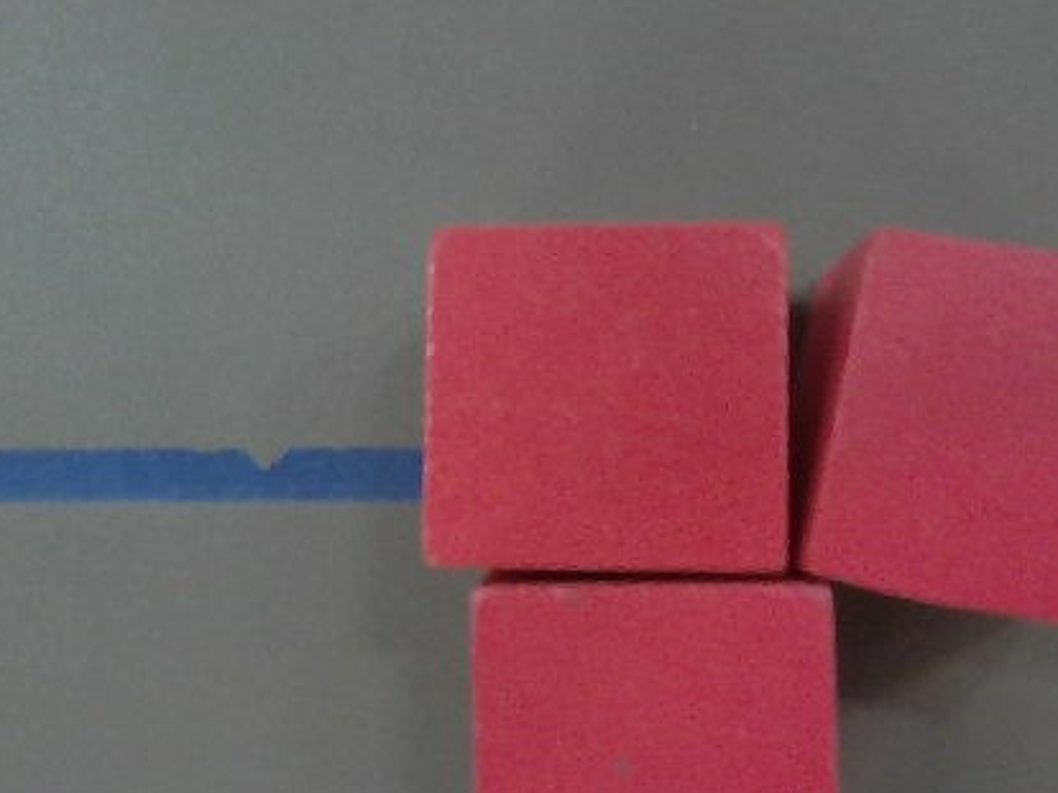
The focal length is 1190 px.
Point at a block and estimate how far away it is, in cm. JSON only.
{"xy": [655, 714], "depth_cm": 17.7}
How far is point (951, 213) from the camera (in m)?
0.228
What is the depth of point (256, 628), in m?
0.229
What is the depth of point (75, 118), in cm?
23.9
